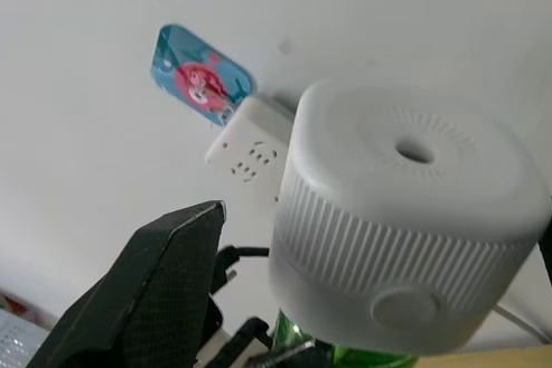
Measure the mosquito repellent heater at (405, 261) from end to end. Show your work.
Actual size ≈ 6.0 cm
Edges: (391, 352), (433, 93)
Size in the image = √((433 − 391)² + (352 − 93)²) = 262 px
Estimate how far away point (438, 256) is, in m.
0.077
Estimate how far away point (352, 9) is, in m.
0.261
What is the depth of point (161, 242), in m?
0.072
